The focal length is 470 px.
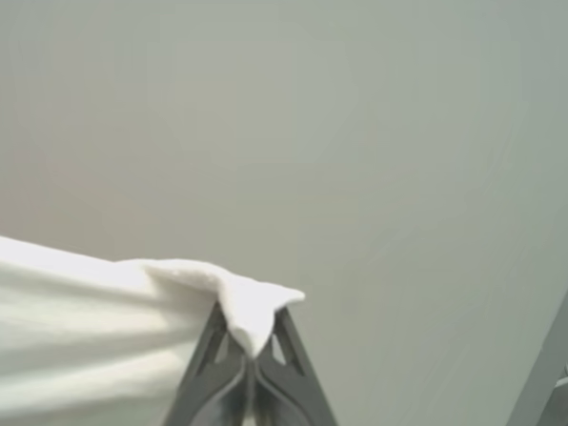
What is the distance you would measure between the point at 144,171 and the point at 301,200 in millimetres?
120

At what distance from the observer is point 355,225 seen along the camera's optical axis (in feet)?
1.223

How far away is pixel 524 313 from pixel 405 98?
0.206 metres

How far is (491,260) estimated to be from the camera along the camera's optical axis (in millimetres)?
386

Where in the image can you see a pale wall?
(102, 61)

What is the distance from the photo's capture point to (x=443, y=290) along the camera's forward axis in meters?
0.394

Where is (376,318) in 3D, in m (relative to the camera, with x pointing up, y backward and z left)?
(-0.090, -0.398, -0.078)

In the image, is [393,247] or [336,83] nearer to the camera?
[336,83]

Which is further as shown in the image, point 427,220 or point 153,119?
point 427,220

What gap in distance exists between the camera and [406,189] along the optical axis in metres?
0.366

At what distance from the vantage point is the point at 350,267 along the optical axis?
0.383 m

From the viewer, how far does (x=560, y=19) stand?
0.328 metres

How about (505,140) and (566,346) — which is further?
(566,346)

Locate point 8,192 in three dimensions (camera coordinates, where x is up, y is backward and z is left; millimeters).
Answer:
(17, -338, 210)

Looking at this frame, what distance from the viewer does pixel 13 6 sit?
308 millimetres

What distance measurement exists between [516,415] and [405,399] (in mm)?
105

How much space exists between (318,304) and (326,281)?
2.1 cm

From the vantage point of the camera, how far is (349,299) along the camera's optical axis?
1.281ft
